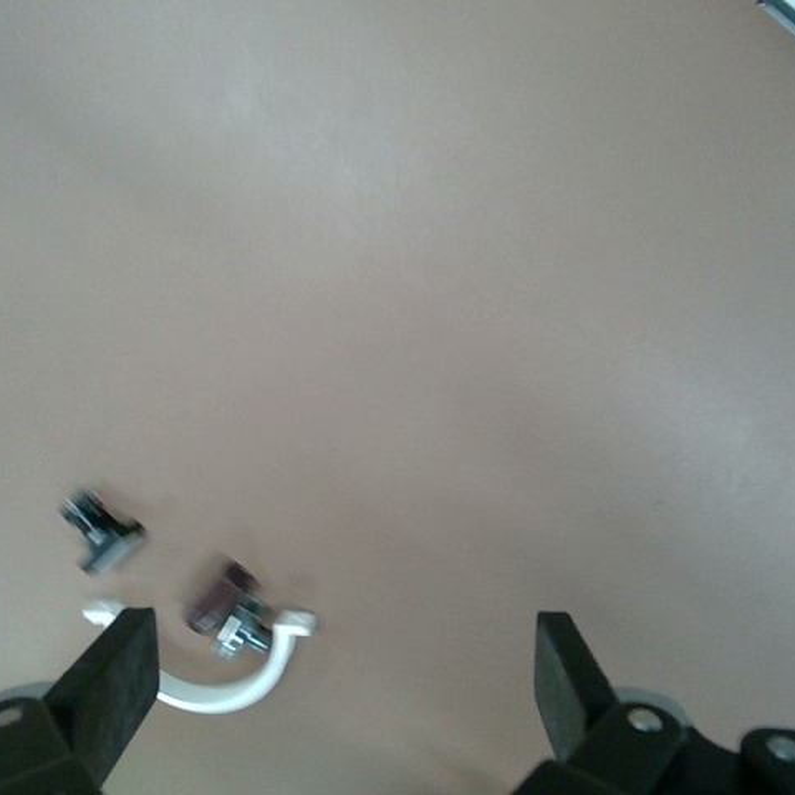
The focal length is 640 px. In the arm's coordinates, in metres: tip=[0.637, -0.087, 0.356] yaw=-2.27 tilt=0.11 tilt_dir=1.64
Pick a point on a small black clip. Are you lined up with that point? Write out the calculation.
Small black clip: pixel (113, 539)
Spot straight below the gripper: (410, 407)
Offset right in the image ≈ -0.253 m
Offset up in the image ≈ -0.109 m
Image right, in the arm's axes = (cos(yaw), sin(yaw)) = (cos(-2.27), sin(-2.27)) = (-0.644, -0.765)
Image up, in the arm's axes = (-sin(yaw), cos(yaw)) = (0.765, -0.644)
Move = offset right * image right + offset up * image up = -0.253 * (-0.644, -0.765) + (-0.109) * (0.765, -0.644) = (0.080, 0.264) m
Goal = tip + move = (0.637, -0.087) + (0.080, 0.264) = (0.717, 0.177) m
Distance to move = sqrt(0.080^2 + 0.264^2) = 0.276 m
Lined up (within 0.02 m)? 0.276 >= 0.02, so no
